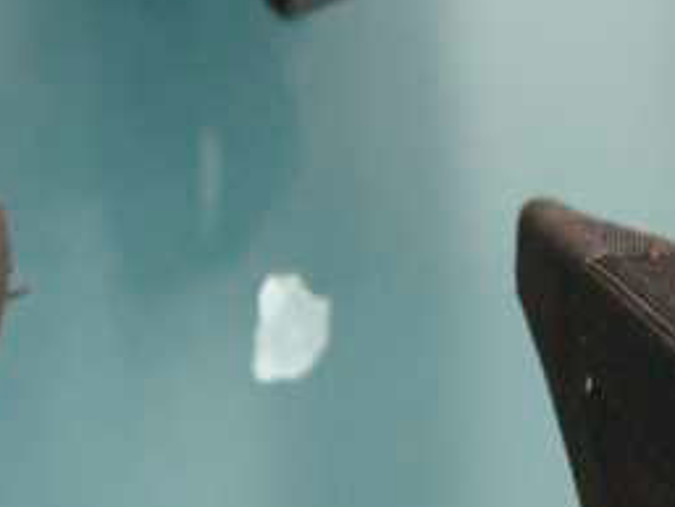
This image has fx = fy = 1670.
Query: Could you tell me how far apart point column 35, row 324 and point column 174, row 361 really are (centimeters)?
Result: Around 2.4 centimeters, point to point.
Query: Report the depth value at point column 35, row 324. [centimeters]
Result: 28.0 centimeters from the camera.
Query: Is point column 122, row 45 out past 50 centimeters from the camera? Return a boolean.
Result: False
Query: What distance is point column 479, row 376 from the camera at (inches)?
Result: 11.0 inches from the camera.
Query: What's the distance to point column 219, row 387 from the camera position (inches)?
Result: 10.9 inches.
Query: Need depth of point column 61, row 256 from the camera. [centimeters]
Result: I'd say 28.4 centimeters.
